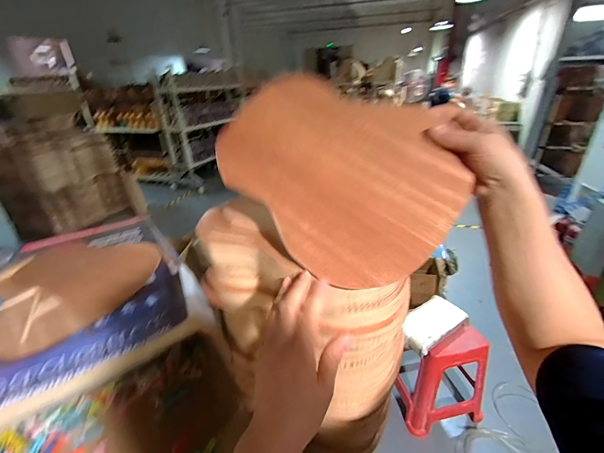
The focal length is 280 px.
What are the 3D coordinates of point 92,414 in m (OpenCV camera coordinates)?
(-0.476, 0.428, 0.647)

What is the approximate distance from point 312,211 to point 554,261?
280 millimetres

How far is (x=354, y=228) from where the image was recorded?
33.7 cm

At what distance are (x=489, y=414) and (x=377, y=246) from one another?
1622 millimetres

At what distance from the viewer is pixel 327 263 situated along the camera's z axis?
329 millimetres

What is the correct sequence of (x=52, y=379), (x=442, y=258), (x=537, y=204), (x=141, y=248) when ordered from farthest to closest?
(x=442, y=258), (x=141, y=248), (x=52, y=379), (x=537, y=204)

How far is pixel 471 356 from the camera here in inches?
46.56

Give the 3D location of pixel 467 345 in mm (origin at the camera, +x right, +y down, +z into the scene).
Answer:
(699, 504, 1204)

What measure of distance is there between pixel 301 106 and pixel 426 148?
0.585ft

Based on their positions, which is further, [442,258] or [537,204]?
[442,258]

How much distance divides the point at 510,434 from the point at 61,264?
177.6 centimetres

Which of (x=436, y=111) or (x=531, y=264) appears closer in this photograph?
(x=531, y=264)

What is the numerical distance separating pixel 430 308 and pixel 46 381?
1.32 metres

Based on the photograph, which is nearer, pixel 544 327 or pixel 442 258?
pixel 544 327

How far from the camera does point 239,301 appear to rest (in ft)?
1.50

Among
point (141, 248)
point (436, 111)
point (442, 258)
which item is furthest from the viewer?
point (442, 258)

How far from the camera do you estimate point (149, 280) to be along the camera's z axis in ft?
1.94

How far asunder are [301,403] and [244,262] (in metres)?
0.21

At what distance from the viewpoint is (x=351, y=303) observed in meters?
0.34

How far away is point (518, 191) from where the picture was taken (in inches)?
12.07

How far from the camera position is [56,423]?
612mm

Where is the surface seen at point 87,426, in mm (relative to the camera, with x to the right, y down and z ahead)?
(-472, 440, 627)

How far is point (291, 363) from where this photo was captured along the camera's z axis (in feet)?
0.90
